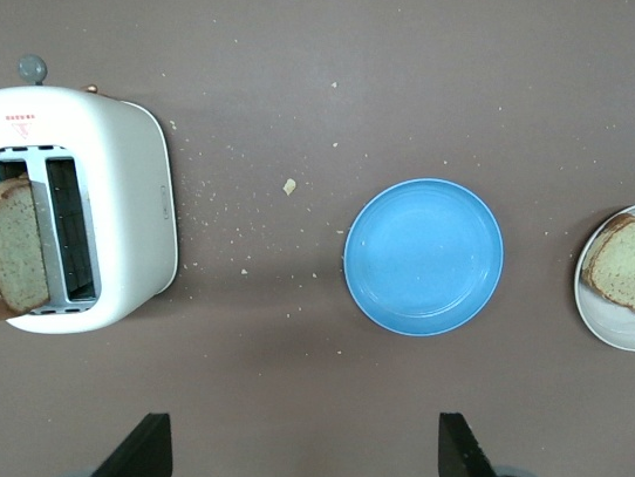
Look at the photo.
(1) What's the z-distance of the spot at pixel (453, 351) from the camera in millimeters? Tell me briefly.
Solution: About 600 millimeters from the camera.
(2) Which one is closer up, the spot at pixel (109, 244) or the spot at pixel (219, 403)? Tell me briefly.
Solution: The closer one is the spot at pixel (109, 244).
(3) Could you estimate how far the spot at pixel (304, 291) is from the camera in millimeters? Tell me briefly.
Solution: About 587 millimeters from the camera.
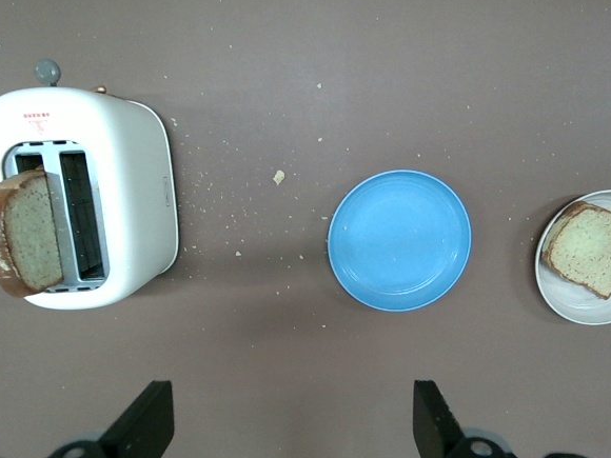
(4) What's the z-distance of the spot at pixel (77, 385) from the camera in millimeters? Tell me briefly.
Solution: About 615 millimeters from the camera.
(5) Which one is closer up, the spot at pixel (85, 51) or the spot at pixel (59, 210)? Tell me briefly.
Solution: The closer one is the spot at pixel (59, 210).
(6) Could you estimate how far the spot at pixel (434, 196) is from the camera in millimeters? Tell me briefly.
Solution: About 561 millimeters from the camera.
